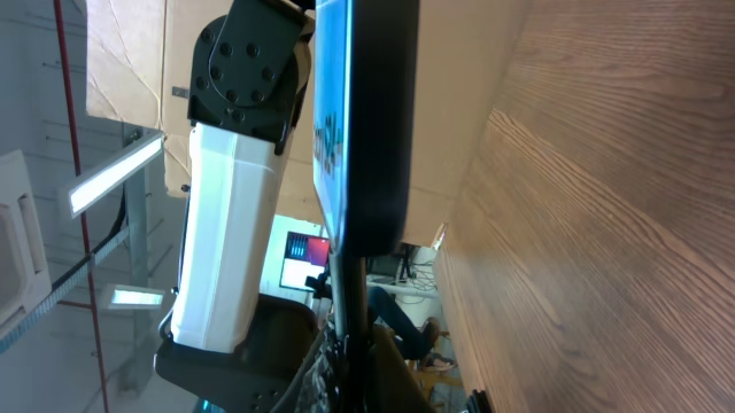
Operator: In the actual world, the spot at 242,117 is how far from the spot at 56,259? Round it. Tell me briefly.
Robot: Straight-line distance, the spot at 242,117 to the spot at 56,259: 472 centimetres.
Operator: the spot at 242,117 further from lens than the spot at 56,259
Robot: No
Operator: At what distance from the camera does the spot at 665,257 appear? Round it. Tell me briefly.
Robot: In camera coordinates, the spot at 665,257 has a depth of 32 centimetres.
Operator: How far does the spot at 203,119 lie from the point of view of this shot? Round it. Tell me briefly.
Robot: From the viewpoint of this photo, the spot at 203,119 is 21 centimetres away.
